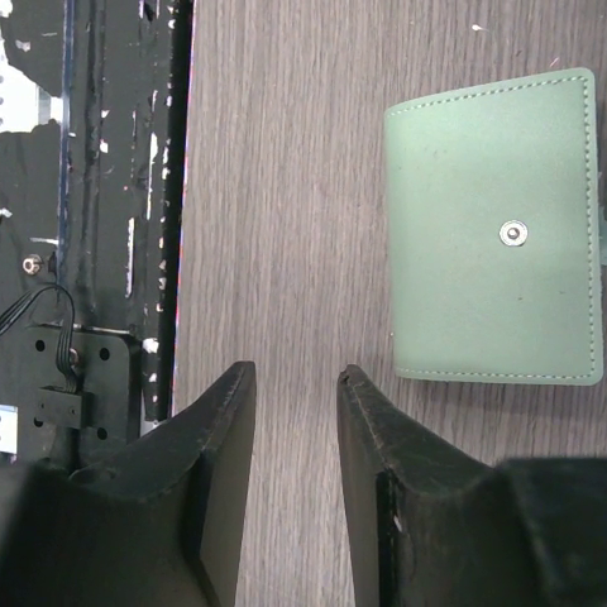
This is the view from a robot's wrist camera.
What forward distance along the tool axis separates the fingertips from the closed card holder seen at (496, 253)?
~5.4 centimetres.
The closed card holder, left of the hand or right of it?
Right.
